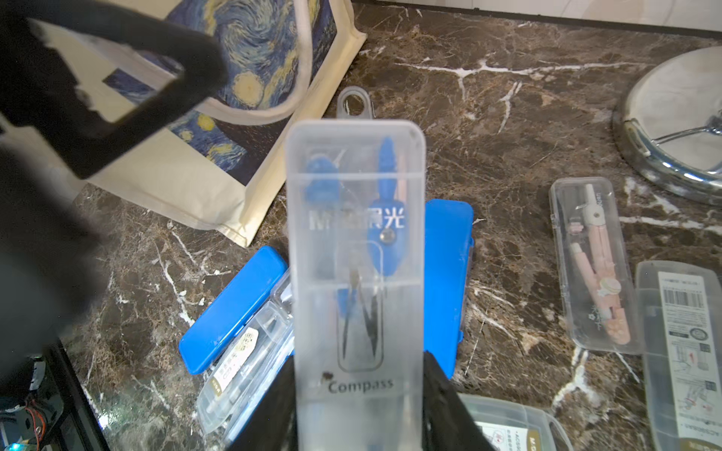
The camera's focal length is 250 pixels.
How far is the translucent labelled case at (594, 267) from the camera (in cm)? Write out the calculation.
Real size ≈ 13.8 cm
Opposite edges: (582, 178), (605, 350)
Size in the image = √((605 - 582)² + (350 - 178)²) = 174 px
Distance = focal length · real size / size in the image = 250 · 13.8 / 174 = 19.8 cm
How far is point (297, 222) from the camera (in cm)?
7.4
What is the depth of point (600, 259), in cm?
20.9
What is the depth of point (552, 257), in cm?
23.5
